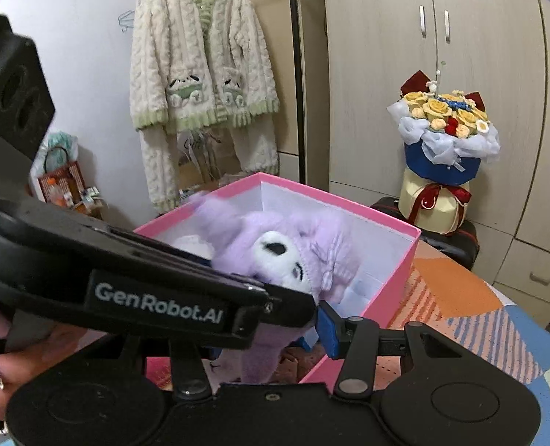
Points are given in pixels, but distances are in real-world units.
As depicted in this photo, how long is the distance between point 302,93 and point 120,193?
118.4cm

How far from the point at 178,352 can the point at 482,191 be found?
35.84 inches

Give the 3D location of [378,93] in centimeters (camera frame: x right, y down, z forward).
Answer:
(32.2, -41.5, 74.8)

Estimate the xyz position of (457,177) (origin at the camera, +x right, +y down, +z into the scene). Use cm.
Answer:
(41.6, -11.2, 51.9)

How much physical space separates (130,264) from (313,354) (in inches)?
7.63

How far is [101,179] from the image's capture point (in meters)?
1.26

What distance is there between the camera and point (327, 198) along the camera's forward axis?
0.28 meters

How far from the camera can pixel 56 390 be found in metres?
0.04

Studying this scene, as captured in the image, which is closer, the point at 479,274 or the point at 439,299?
the point at 439,299

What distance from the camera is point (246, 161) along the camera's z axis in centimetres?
121.0

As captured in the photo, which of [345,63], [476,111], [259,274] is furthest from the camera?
[345,63]

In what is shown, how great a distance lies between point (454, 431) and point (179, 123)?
98.3 cm

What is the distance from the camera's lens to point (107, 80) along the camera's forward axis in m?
1.08

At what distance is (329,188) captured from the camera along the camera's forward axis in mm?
1027

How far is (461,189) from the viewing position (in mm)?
551

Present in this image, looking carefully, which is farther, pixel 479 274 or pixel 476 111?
pixel 479 274

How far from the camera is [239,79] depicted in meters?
0.95

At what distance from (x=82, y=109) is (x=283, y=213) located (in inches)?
52.60

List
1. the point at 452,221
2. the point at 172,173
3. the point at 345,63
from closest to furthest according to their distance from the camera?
the point at 452,221 < the point at 345,63 < the point at 172,173

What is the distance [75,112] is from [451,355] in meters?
1.55

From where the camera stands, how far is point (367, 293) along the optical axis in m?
0.28

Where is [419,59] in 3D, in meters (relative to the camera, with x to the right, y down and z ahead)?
(0.421, -0.492, 0.616)

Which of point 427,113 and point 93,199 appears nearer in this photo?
point 427,113
